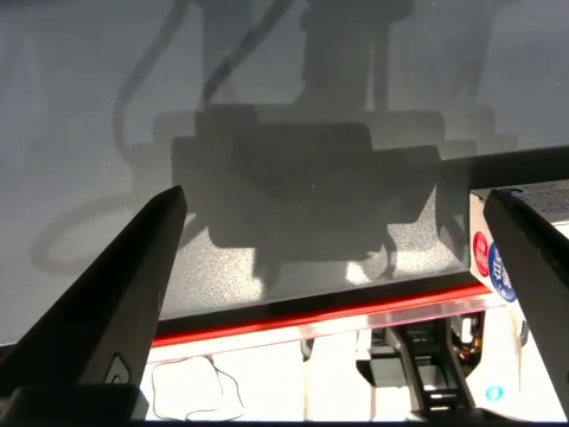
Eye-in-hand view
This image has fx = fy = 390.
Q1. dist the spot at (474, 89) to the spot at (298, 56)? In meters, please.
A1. It's about 0.063 m.

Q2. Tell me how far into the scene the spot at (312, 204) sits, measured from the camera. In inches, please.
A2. About 6.1 in from the camera.

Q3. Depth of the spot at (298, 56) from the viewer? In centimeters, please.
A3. I'd estimate 13.2 cm.

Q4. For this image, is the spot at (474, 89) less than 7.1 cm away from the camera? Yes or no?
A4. No

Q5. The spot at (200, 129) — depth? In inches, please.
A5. Close to 5.6 in.

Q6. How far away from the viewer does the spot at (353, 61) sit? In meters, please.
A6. The depth is 0.131 m.

